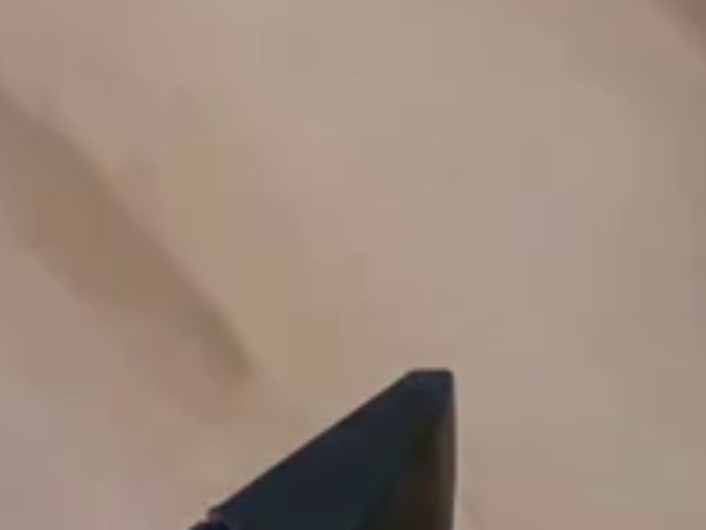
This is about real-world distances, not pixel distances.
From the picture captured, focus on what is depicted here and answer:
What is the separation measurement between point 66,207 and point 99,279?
0.017 meters

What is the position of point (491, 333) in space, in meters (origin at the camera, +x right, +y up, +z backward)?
(0.027, -0.013, -0.227)

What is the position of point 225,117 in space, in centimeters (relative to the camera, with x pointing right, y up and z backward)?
(-2.5, 3.0, -24.7)

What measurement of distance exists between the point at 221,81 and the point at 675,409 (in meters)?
0.113

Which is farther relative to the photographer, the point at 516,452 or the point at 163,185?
the point at 163,185

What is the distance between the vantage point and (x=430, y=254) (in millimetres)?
230

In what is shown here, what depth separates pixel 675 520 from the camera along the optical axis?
215mm

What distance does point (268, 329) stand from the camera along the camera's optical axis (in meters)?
0.249

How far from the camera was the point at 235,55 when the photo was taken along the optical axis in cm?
24.5

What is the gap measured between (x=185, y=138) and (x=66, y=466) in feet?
0.261

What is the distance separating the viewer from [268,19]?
0.240 meters

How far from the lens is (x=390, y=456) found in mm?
86

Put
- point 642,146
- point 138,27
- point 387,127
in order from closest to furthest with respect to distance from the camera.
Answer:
point 642,146, point 387,127, point 138,27

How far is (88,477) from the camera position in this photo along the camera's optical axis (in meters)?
0.274

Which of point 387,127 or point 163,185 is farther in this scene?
point 163,185

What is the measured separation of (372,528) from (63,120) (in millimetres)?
204

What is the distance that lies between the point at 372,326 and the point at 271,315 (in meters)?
0.023

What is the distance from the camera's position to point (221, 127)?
248 mm

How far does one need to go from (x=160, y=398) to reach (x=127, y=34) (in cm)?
7.7

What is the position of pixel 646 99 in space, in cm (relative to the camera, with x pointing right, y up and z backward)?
(5.4, 3.0, -20.8)

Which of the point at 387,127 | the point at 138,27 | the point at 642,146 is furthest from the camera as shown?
the point at 138,27

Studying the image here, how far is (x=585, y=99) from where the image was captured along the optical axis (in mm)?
213
